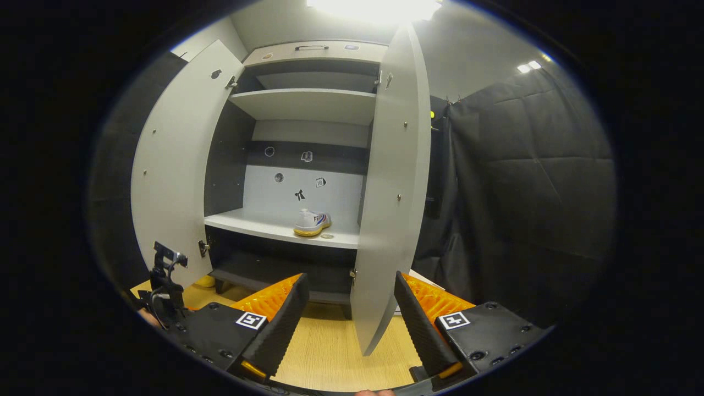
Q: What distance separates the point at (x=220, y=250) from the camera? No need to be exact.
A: Approximately 18 in.
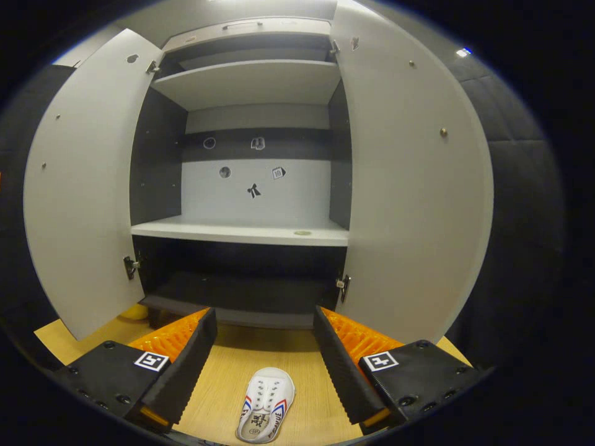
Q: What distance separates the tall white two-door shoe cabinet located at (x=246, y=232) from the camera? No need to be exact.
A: Approximately 16 in.
